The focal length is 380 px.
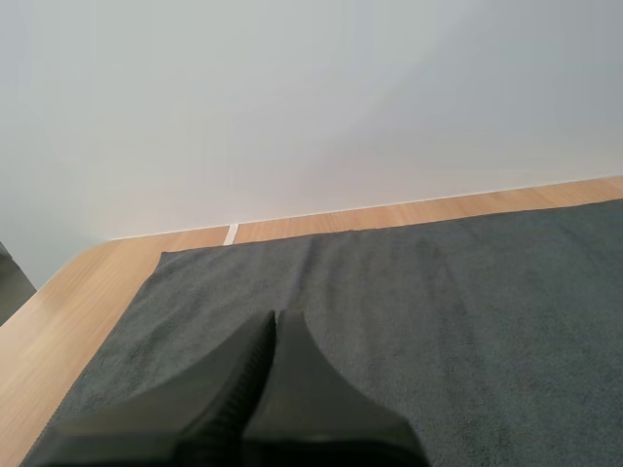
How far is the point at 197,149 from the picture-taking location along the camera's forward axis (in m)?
0.45

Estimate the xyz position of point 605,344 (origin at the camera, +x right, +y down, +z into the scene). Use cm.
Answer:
(19.8, 7.9, 25.8)

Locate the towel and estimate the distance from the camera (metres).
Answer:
[438,312], 0.303 metres

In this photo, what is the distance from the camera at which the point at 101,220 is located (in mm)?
507

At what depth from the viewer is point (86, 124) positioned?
43.9 cm

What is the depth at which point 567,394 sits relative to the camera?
228mm

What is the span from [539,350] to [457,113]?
27.5 cm

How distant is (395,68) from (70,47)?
345 mm

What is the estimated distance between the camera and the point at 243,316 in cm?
33.6

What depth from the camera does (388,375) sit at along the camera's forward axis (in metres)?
0.26

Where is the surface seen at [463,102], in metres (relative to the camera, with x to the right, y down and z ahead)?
(0.163, -0.143, 0.421)

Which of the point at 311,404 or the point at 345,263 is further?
the point at 345,263

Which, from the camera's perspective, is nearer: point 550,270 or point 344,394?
point 344,394

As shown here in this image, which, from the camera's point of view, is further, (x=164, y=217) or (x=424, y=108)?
(x=164, y=217)

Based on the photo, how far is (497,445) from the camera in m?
0.21

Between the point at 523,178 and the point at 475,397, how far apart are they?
327mm

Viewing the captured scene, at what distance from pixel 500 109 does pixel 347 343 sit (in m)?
0.32

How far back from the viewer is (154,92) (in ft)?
1.38
